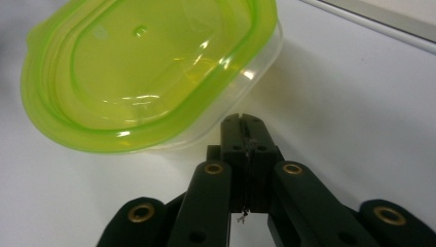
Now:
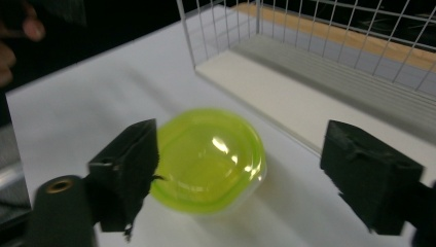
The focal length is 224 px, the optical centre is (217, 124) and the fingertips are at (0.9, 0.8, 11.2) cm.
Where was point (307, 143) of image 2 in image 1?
[359, 8]
